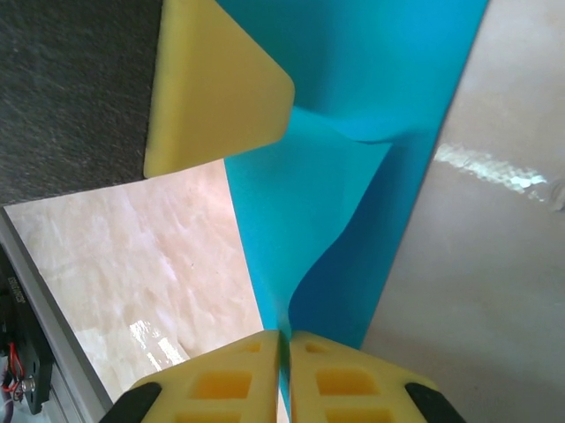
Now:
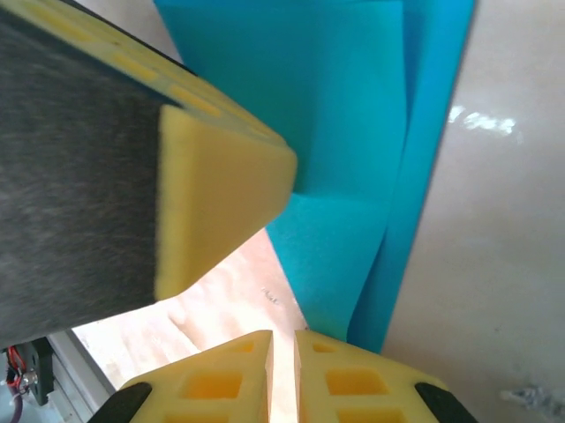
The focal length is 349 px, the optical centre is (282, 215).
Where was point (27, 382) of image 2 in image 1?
[24, 389]
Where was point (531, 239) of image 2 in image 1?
[508, 311]
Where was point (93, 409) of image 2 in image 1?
[87, 422]
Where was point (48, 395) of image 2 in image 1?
[43, 404]
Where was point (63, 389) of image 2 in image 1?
[57, 398]
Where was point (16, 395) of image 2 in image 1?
[8, 401]
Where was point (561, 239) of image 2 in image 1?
[532, 314]
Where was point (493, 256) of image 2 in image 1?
[477, 322]
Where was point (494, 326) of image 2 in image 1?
[475, 382]
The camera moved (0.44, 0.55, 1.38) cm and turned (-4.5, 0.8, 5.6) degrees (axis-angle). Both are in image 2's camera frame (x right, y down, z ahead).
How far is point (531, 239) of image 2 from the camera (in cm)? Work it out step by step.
Match in image 1: (508, 311)
Lens distortion: small
Corrected for the turn = (508, 311) rotated by (4.5, -0.8, -5.6) degrees = (504, 260)
Disparity in x = 504 - 531 = -27 px
Pixels from centre = 504 - 282 = 222 px
Depth = (focal length * move right - pixels from centre * move ahead) / disparity = (349 * 0.44 - 222 * 1.38) / (-27) = (153.56 - 306.36) / (-27) = -152.8 / (-27) = 5.7 cm
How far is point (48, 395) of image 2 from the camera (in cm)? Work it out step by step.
Match in image 1: (43, 404)
Lens distortion: small
Corrected for the turn = (43, 404) rotated by (4.5, -0.8, -5.6) degrees = (63, 393)
Disparity in x = 63 - 48 = 15 px
Pixels from centre = 63 - 282 = -219 px
Depth = (focal length * move right - pixels from centre * move ahead) / disparity = (349 * 0.44 - (-219) * 1.38) / 15 = (153.56 - (-302.22)) / 15 = 455.78 / 15 = 30.4 cm
